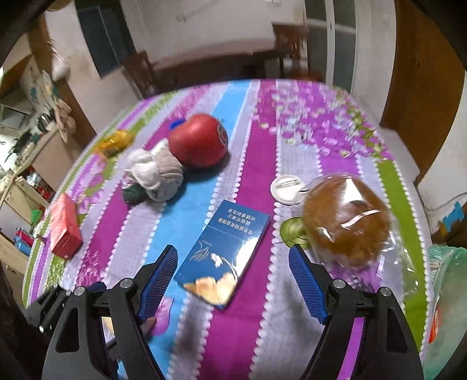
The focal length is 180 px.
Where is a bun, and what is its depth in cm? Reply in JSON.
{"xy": [346, 219], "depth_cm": 14.1}
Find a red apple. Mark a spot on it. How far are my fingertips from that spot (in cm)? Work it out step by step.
Where the fingertips would meet: at (234, 248), depth ~ 12.9 cm
Red apple: at (198, 143), depth ~ 22.1 cm
Forward = object depth - fingertip depth = 22.1 - 12.9 = 9.2 cm
Right of the fingertips ~ -4.5 cm
Down from the fingertips ~ -10.8 cm
Total distance = sqrt(forward**2 + right**2 + down**2) = sqrt(9.2**2 + (-4.5)**2 + (-10.8)**2) = 14.9 cm
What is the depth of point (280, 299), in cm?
15.3
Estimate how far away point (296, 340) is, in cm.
12.4
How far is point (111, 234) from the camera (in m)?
0.228
